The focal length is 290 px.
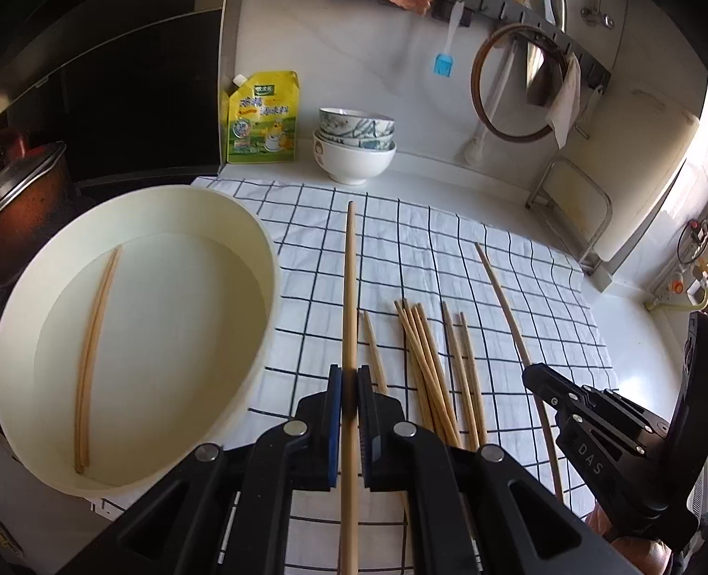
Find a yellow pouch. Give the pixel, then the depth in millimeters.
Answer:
(264, 117), 422 millimeters

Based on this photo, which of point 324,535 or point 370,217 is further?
point 370,217

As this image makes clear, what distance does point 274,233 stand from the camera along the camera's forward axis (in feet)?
1.101

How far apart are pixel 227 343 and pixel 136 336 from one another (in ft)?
0.285

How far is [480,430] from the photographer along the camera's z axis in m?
0.213

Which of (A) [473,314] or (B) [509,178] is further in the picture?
(B) [509,178]

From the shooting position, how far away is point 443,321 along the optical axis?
294 millimetres

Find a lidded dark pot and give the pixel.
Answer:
[20,186]

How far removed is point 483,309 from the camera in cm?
31.7

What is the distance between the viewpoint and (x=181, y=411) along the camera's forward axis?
0.160 meters

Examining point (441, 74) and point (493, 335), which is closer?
point (493, 335)

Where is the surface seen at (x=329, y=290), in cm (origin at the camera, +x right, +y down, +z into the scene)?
(-2.5, 0.3, 29.0)

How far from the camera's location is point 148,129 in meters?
0.342

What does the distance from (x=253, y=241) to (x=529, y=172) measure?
2.015 ft

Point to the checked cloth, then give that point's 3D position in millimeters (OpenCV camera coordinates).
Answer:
(442, 251), at (121, -50, 374)

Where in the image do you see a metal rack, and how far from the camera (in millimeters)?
(577, 200), 424 millimeters

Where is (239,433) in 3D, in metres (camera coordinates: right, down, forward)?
(-0.086, 0.109, 0.180)

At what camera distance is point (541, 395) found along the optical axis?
0.501 ft

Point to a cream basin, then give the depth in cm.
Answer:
(257, 242), 22.6 cm

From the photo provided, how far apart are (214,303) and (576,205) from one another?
0.635m

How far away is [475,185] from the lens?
55.3 cm

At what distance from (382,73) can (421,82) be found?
2.87 inches
